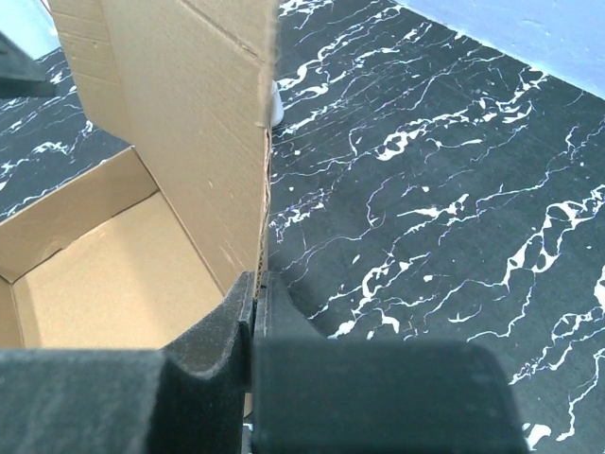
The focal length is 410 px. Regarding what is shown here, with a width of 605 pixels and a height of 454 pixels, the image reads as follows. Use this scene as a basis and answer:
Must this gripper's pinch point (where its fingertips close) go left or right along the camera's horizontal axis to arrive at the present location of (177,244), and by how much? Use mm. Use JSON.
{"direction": "left", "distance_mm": 102}

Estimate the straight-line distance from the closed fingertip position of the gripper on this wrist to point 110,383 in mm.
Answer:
118

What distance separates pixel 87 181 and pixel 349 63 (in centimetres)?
32.9

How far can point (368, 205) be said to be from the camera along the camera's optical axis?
0.381 m

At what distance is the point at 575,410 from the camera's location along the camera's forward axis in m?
0.265

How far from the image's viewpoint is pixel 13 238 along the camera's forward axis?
1.197 feet

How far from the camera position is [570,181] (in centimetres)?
36.0

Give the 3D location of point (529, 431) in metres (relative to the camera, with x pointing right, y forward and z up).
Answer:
(0.143, 0.262, -0.129)

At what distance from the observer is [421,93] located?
17.85 inches

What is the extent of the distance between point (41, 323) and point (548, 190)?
0.459 meters

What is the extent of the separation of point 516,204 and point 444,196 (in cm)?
5.8

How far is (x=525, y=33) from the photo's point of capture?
0.443 metres

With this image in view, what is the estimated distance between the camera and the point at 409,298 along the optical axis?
12.76 inches

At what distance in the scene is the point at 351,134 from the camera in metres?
0.436

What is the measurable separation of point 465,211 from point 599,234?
0.323 feet

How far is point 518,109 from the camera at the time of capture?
1.366 feet

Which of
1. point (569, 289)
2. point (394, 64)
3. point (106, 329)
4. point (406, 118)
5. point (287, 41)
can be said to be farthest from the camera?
point (287, 41)

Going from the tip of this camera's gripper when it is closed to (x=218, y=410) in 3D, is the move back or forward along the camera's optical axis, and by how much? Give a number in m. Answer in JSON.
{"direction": "back", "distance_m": 0.096}

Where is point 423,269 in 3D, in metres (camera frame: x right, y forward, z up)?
(0.098, 0.336, -0.034)

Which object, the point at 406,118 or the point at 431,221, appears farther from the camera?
the point at 406,118

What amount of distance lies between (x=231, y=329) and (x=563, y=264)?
1.036 ft

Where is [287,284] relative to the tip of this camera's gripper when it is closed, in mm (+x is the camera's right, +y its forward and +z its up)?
(3, 200, -29)

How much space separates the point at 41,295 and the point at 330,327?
0.891 feet

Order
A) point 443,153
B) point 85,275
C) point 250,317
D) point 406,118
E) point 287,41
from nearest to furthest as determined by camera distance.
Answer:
point 250,317, point 85,275, point 443,153, point 406,118, point 287,41

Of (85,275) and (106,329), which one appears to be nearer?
(106,329)

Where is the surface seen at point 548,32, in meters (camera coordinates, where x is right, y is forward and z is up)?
(0.246, 0.422, 0.195)

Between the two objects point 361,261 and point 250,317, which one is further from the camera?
point 361,261
